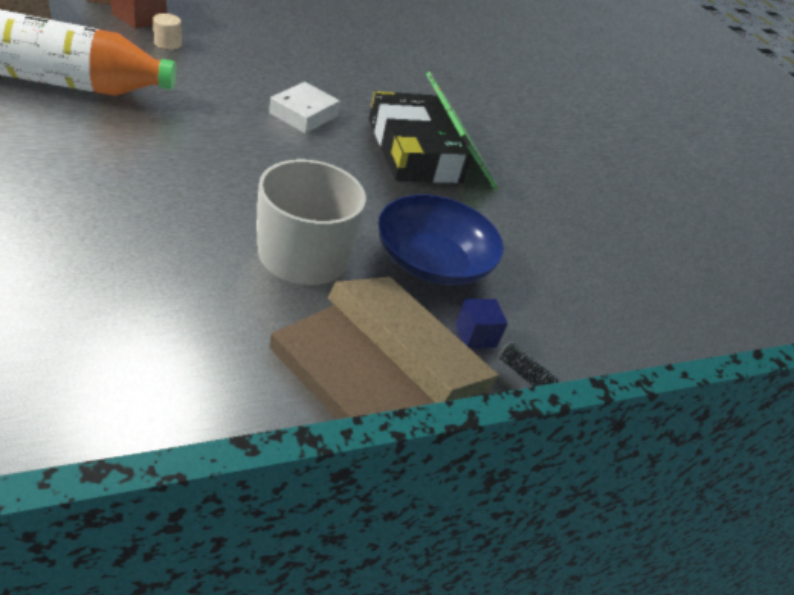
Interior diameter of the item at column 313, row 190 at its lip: 8.7 cm
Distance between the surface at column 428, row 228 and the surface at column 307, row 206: 12.9 cm
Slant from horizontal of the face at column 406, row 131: 0°
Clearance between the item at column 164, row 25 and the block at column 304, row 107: 16.6 cm
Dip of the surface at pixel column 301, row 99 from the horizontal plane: 0°
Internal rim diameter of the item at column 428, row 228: 12.4 cm
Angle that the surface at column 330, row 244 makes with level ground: 88°
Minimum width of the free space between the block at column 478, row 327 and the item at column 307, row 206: 11.4 cm
